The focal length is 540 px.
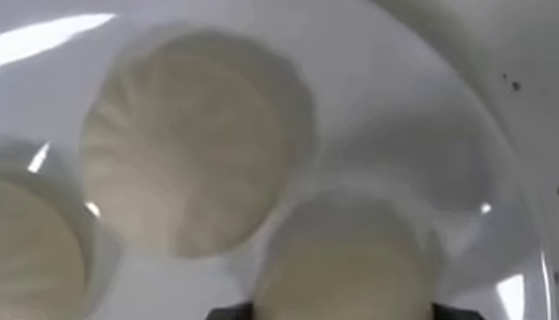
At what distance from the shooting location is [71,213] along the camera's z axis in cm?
22.9

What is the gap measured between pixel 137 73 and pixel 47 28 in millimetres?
40

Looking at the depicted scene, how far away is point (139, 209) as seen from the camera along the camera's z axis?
198mm

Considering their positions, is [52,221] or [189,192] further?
[52,221]

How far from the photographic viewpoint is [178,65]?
0.214m

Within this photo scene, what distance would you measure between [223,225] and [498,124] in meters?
0.133

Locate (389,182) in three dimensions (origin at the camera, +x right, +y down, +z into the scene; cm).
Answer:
(4.8, 1.0, 23.1)

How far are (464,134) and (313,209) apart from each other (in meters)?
0.072

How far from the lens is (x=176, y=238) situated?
0.659ft

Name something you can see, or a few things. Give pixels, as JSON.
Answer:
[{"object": "bao", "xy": [343, 290]}]

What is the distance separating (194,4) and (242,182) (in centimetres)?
7.4

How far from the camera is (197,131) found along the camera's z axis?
0.198 m

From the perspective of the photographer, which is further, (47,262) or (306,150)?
(306,150)

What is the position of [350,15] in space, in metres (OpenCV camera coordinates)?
(0.028, -0.057, 0.213)

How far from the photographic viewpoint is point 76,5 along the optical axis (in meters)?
0.214

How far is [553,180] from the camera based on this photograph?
0.239 m

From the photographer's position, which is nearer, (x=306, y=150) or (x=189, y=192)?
(x=189, y=192)

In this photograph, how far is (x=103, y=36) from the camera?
0.219m
